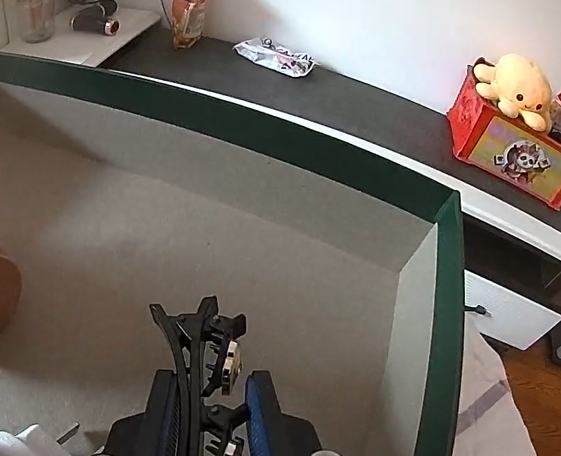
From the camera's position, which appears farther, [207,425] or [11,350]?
[11,350]

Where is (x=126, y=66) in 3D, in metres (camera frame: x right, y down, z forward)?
(-0.333, -0.376, 0.879)

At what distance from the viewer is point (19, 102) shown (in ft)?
0.601

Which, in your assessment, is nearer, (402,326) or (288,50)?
(402,326)

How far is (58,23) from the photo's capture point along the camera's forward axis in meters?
0.894

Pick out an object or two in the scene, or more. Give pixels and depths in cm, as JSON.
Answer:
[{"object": "black hair clip", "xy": [199, 427], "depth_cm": 9.6}]

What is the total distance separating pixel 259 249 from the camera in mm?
189

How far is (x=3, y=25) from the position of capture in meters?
0.788

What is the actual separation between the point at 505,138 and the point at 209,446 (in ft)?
3.099

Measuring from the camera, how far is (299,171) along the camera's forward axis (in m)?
0.178

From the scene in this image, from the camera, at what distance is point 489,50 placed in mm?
906

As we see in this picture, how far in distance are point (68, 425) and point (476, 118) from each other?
36.72 inches

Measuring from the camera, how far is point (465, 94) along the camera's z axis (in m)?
0.932

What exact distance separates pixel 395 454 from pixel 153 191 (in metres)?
0.154

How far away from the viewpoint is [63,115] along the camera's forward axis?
0.185 meters

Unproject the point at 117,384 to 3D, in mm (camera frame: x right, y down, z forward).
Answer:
(-56, 54, 134)

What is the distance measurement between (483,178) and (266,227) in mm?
850

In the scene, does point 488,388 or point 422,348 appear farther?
point 488,388
